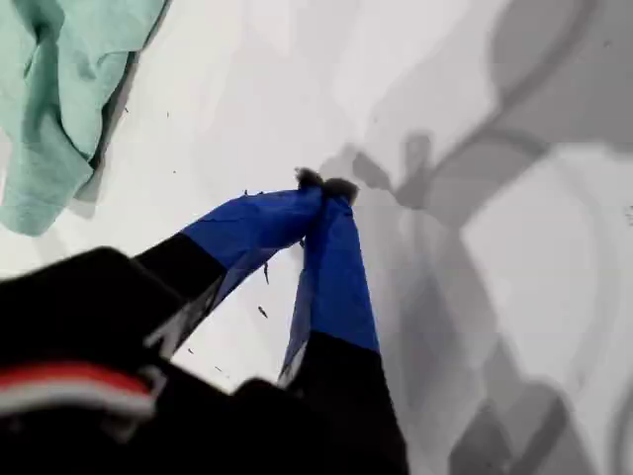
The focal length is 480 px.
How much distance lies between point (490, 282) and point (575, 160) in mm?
45

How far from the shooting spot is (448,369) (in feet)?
0.563

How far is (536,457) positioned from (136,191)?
0.220m

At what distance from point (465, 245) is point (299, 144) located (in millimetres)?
78

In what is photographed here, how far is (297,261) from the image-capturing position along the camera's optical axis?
0.206 metres

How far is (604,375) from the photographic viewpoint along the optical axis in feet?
0.472

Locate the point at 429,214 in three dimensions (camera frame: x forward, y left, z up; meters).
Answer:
(0.169, -0.040, 0.008)

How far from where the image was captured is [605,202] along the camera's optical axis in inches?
5.45

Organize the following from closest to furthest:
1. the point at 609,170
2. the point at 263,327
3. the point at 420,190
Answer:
the point at 609,170 < the point at 420,190 < the point at 263,327

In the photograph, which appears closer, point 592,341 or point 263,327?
point 592,341

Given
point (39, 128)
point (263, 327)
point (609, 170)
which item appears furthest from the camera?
point (39, 128)

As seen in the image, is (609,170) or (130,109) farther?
(130,109)

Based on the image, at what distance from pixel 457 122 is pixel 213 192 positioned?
0.119 m

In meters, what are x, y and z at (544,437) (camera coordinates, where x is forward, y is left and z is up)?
(0.156, -0.073, -0.064)

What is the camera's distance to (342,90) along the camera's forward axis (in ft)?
0.600

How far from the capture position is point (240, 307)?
229 millimetres

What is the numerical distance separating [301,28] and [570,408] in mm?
163

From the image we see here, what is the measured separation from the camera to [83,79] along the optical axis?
10.12 inches

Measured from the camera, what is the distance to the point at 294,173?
20.1cm

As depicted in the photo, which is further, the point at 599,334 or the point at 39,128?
the point at 39,128

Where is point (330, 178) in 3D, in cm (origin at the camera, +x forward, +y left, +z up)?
(19.0, -0.7, 2.3)

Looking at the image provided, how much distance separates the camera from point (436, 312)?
172 mm
